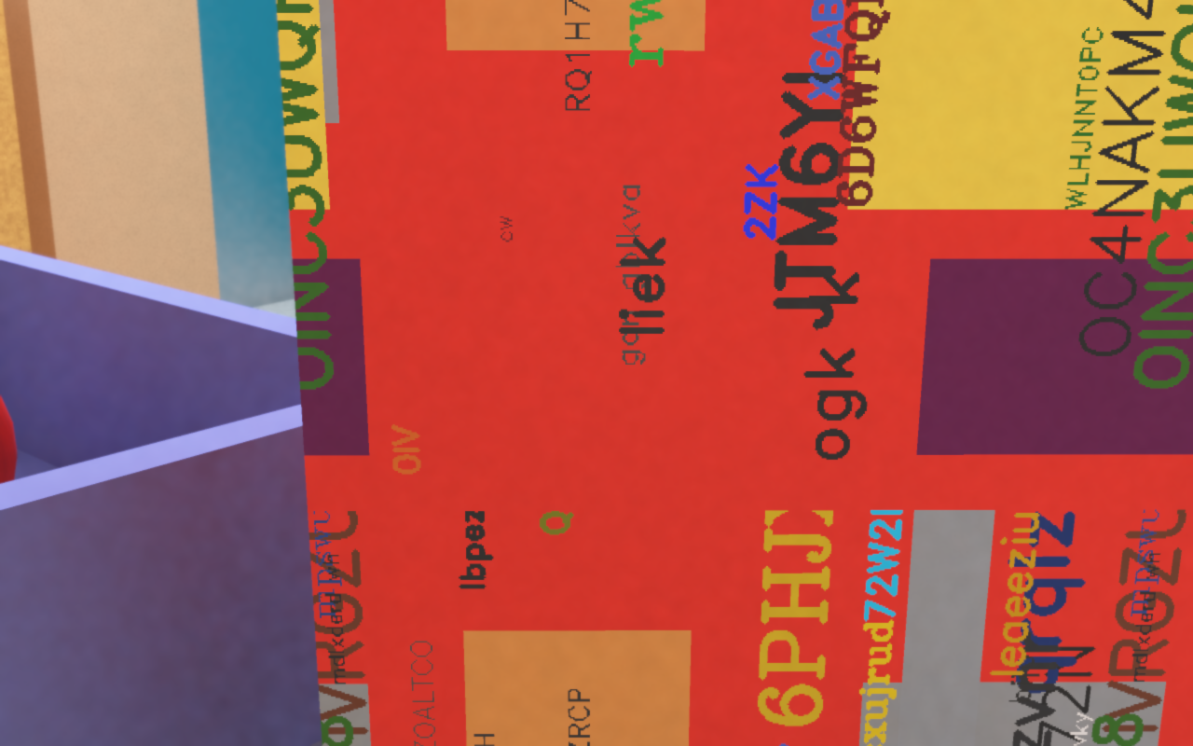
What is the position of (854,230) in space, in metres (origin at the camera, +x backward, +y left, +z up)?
(-0.197, -0.039, 0.022)

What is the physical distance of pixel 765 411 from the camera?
204 mm

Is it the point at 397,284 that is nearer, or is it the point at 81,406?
the point at 397,284

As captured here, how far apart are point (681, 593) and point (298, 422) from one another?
105mm

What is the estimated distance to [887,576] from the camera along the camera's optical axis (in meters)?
0.212

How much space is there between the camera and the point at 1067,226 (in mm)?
197

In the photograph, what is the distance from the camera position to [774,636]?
21.5cm

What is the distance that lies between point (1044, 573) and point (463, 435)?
0.097 m

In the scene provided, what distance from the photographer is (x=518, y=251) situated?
19.7 cm

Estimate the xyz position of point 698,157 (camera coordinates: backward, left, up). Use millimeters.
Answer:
(-194, -15, 32)

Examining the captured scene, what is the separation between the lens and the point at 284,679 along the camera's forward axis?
0.285m

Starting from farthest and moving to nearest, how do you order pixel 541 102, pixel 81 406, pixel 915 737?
1. pixel 81 406
2. pixel 915 737
3. pixel 541 102

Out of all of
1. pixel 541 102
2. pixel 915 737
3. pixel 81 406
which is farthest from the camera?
pixel 81 406

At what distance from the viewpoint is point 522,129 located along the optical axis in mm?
192

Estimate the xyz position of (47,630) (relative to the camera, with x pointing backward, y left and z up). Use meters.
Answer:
(-0.240, 0.101, -0.048)

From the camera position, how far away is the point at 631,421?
20.4 cm

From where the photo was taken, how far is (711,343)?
7.92 inches

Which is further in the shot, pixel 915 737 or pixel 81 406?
pixel 81 406

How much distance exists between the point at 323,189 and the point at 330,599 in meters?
0.067

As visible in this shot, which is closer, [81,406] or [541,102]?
[541,102]

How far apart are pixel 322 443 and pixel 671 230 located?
0.210 ft

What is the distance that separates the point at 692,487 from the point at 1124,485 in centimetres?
6.9

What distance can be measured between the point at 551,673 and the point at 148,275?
3.121m
